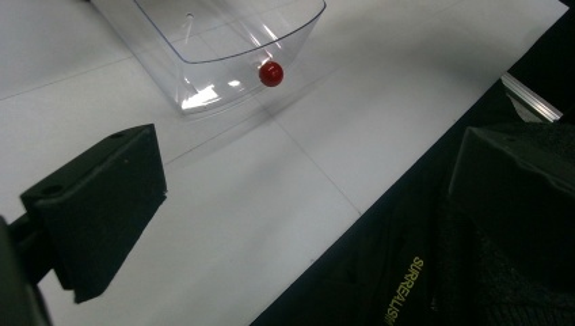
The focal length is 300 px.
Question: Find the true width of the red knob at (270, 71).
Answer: 1.6 cm.

